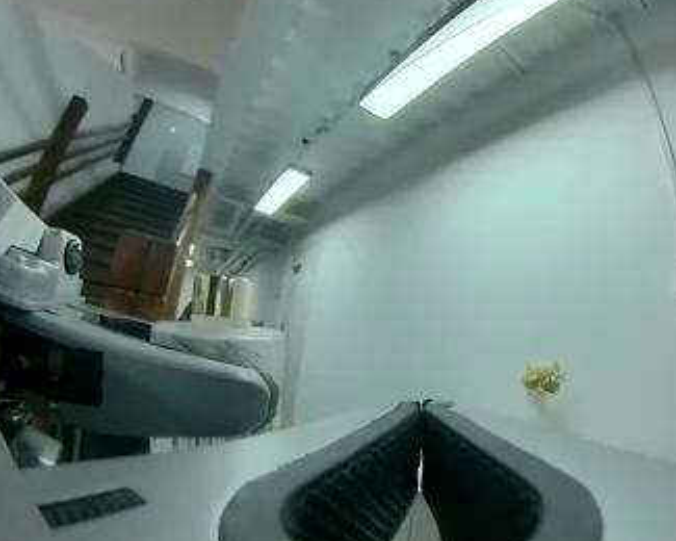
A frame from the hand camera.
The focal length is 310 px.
(1) Determine whether the spot at [211, 123] is positioned farther from the camera than the spot at [508, 142].
Solution: Yes
(2) How far off is the spot at [373, 323] from whoever took this picture? Round it.
Solution: 2.1 metres
(3) Can you tell how far the spot at [182, 152] is from the camera? Round it.
Solution: 4.6 metres
(4) Roughly how far is the spot at [373, 323] from the spot at [406, 211] in the actual scene? Round it.
Solution: 0.8 metres
